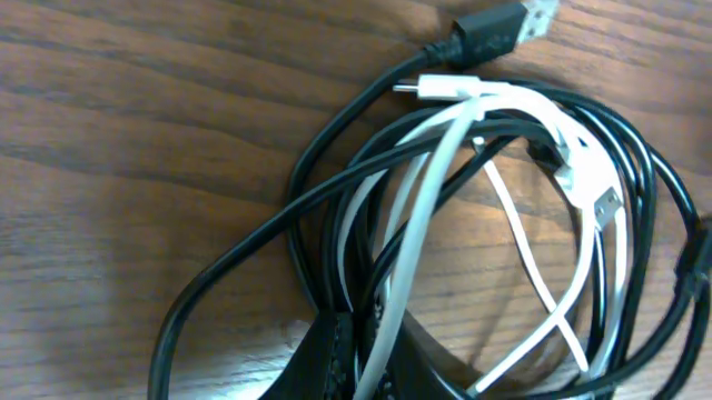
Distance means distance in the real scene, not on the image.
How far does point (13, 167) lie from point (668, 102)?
21.7 cm

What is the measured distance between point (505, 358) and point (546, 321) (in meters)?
0.020

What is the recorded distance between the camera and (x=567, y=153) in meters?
0.106

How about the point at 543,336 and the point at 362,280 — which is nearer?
the point at 362,280

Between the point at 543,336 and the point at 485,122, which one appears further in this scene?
the point at 543,336

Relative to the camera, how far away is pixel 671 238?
153 millimetres

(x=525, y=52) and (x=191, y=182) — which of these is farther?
(x=525, y=52)

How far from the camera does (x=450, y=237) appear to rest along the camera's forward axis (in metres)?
0.117

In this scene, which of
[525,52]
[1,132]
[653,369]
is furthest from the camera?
[653,369]

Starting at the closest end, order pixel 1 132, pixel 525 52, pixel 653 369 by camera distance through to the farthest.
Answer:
pixel 1 132 < pixel 525 52 < pixel 653 369

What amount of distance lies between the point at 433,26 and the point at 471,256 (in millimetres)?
74

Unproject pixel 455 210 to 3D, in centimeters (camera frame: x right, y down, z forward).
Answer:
(3.1, 0.3, 11.7)

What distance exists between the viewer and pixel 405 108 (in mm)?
109

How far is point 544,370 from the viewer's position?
0.133m

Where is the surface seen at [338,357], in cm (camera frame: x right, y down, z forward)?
(-0.4, 3.4, 7.9)

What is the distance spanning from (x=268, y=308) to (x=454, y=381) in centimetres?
6.9

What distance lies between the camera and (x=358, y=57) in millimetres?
103

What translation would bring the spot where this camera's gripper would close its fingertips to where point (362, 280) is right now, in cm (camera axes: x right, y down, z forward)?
(0.2, -1.1, 0.8)

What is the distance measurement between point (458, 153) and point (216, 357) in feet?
0.300

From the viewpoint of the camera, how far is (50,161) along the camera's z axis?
0.081 m

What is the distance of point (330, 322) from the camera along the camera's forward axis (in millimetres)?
83

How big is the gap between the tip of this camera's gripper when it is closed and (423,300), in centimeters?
3.0

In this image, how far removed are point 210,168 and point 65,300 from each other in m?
0.045

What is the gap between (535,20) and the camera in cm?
11.6

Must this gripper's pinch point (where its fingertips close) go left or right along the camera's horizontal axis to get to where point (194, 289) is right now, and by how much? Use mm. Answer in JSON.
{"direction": "left", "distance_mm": 41}

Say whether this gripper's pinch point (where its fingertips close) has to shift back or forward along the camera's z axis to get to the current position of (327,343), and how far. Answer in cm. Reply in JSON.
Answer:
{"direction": "back", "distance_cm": 2.2}

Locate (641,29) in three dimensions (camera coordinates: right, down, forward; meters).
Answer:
(0.110, -0.067, 0.140)
